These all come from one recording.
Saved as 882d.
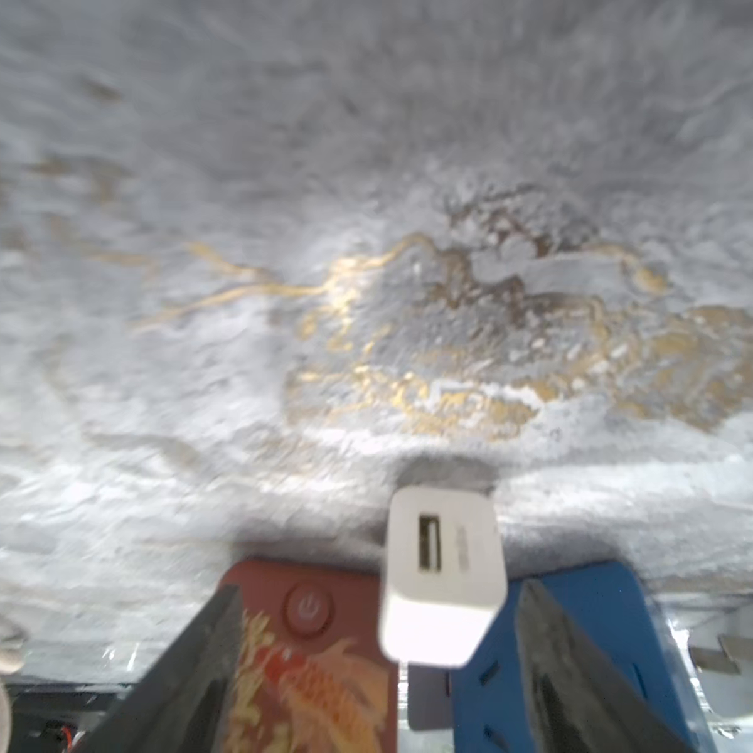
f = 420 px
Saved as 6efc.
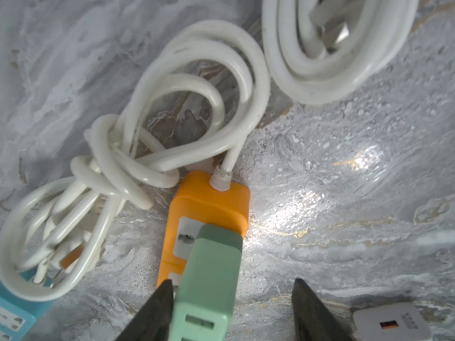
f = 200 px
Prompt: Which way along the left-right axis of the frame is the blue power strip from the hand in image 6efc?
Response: Left.

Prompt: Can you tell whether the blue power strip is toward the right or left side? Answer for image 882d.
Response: Right.

